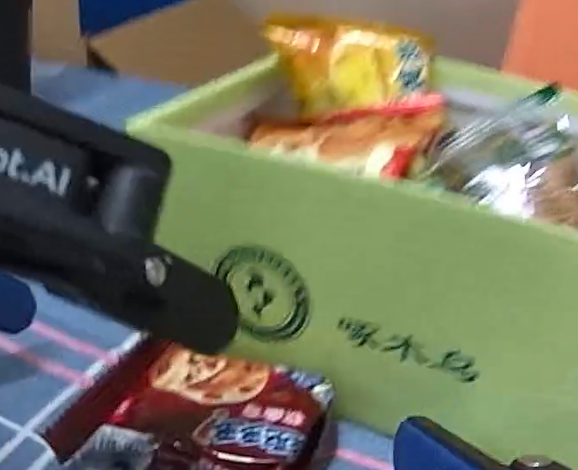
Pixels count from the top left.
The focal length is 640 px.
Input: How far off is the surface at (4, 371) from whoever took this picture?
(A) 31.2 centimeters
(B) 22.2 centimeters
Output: (B)
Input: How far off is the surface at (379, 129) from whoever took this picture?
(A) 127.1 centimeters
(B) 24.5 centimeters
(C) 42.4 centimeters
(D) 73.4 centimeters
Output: (B)
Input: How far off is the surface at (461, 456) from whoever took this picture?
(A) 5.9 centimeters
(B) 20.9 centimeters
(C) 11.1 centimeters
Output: (C)
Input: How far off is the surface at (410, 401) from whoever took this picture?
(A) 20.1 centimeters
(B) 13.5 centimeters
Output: (A)
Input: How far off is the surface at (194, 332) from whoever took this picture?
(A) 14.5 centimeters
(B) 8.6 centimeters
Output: (A)
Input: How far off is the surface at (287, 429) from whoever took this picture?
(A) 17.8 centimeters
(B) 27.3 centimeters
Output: (A)
